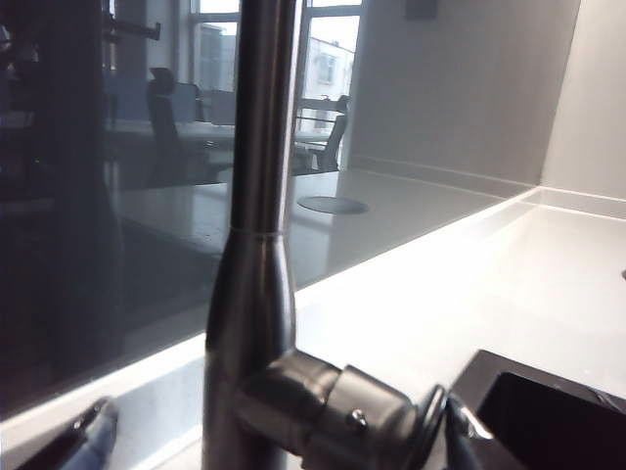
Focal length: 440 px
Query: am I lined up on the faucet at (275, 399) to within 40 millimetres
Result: no
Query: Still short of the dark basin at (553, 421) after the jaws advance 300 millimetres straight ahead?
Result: no
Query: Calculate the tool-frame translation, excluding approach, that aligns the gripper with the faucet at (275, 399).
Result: left by 0.4 inches / down by 2.6 inches
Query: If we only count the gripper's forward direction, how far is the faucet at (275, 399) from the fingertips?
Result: 2.4 inches
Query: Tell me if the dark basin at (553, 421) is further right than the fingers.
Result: yes
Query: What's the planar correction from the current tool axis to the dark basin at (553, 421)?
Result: right by 7.5 inches / down by 8.6 inches
